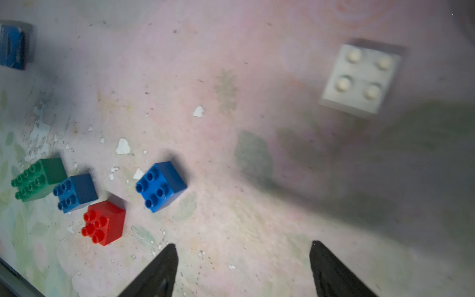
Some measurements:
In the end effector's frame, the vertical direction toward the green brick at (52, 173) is down.
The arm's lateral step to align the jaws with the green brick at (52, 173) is 0.233 metres to the left.
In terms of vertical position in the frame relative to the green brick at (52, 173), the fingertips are further down.
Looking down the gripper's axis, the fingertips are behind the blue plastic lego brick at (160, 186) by 0.055 metres.
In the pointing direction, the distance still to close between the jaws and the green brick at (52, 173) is 0.109 metres.
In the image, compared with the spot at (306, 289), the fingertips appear higher.
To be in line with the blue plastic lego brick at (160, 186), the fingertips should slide 0.069 metres to the left.
